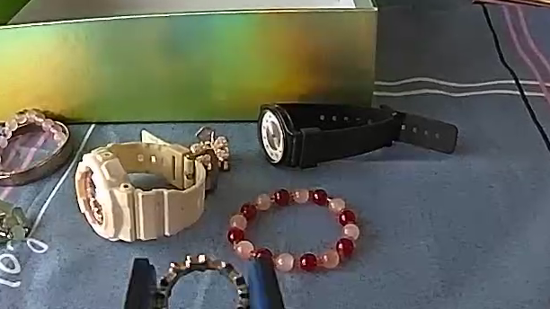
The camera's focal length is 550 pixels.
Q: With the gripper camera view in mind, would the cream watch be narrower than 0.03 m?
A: Nope
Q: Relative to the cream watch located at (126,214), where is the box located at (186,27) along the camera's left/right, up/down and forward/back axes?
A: Right by 0.025 m, then up by 0.096 m, then forward by 0.062 m
